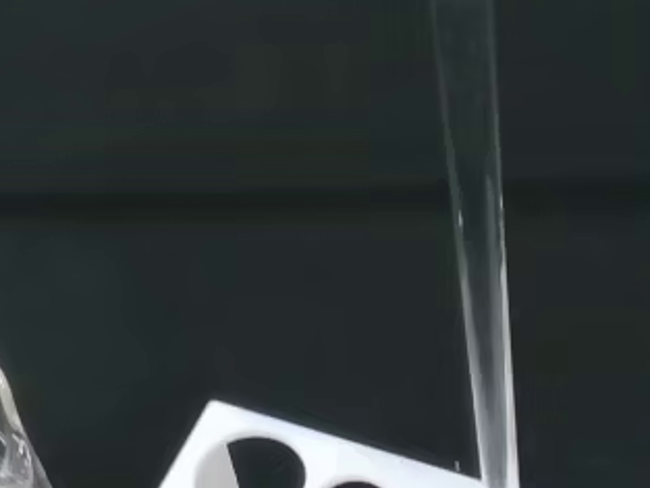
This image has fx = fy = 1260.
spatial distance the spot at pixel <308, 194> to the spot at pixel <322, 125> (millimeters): 46
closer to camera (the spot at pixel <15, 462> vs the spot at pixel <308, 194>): spot at pixel <15, 462>
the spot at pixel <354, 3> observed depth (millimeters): 654
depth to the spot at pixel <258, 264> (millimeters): 531
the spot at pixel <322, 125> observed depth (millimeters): 589
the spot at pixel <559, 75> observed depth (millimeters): 598
